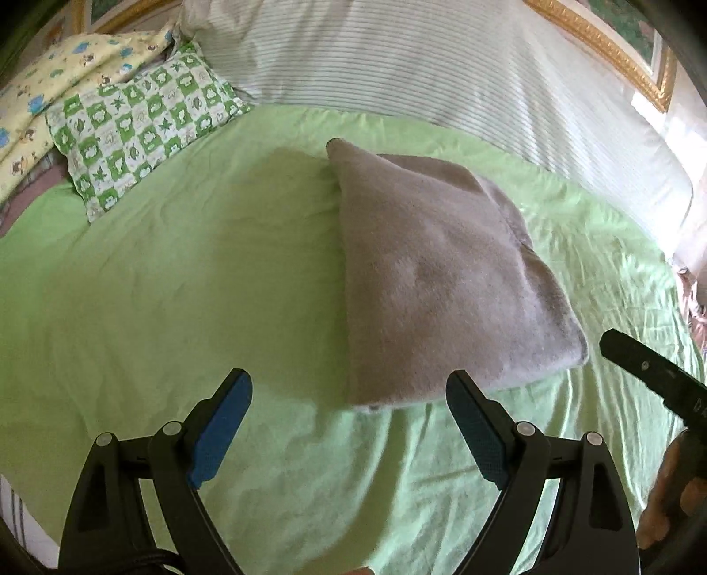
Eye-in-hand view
### If I drew a straight line from the spot at (539, 117) to the spot at (527, 183), how long would it be in inches? No need to be exact.
5 inches

### For this image, determine the depth of the spot at (539, 117). In inches, please. No need to be exact.
13 inches

### which is nearer, the spot at (146, 368) or the spot at (481, 195)
the spot at (146, 368)

### Tell me how far into the scene the spot at (561, 393) sits, measured from the camera. In inches, please. No need to be exact.
8 inches

### How much farther off is the spot at (527, 183) than the spot at (430, 414) in inches? No need to be exact.
9 inches

### What distance is the spot at (516, 122) from the camera at in inches? No need to be exact.
14 inches

